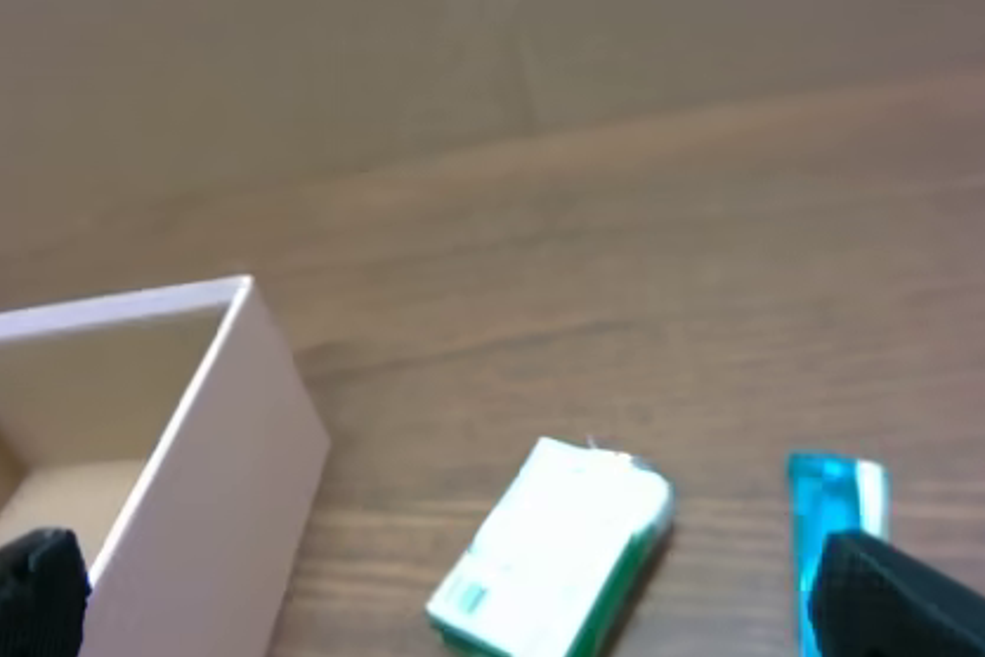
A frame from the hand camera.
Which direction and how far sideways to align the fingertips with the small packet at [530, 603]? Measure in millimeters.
Right 31 millimeters
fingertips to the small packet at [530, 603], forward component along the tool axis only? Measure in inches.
4.8 inches
